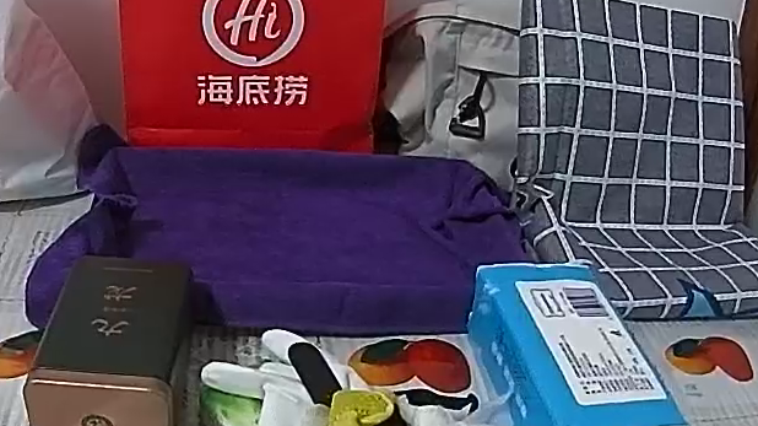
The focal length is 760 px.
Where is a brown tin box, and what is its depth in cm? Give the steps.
Position in the image: (111, 365)
Edges: (34, 358), (182, 367)
Span in pixels = sqrt((182 - 34)^2 + (367 - 358)^2) = 148 px
Physical span: about 8.1 cm
Depth = focal length * physical span / span in pixels = 760 * 8.1 / 148 = 41.6 cm
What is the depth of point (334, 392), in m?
0.417
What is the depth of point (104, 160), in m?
0.638
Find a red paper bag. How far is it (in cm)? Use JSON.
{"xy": [252, 15], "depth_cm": 60.2}
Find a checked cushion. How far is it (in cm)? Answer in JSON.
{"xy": [638, 131], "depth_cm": 62.1}
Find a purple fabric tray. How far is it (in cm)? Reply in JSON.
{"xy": [294, 242], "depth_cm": 60.4}
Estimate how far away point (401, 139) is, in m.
0.723
